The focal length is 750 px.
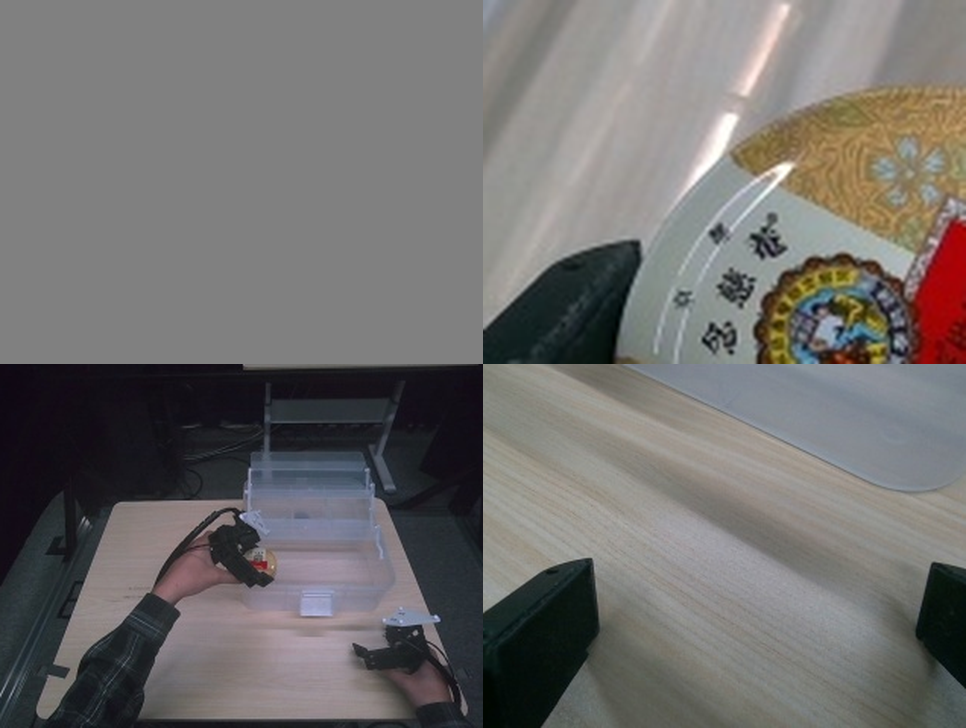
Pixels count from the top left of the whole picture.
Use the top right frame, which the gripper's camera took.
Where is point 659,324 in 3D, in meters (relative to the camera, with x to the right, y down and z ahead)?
(-0.007, 0.015, 0.082)

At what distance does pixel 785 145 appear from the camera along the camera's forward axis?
84 millimetres

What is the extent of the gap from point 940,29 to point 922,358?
252 millimetres

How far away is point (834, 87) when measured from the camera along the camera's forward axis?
0.981 feet

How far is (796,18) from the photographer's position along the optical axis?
315 millimetres

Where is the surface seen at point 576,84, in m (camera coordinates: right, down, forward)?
(-0.057, -0.039, 0.317)

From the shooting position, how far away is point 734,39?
0.315m

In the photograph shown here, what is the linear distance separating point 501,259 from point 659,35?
0.357 ft

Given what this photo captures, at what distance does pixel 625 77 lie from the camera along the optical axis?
1.033 ft

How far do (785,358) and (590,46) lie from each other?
0.861ft

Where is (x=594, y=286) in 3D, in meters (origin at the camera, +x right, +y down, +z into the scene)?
(-0.014, 0.012, 0.086)

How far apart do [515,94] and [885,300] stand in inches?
10.43

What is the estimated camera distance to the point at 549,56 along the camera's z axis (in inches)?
12.76

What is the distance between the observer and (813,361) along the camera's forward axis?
78 millimetres

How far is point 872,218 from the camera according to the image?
3.15 inches

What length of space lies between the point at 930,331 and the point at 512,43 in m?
0.284

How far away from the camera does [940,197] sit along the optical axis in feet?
0.260
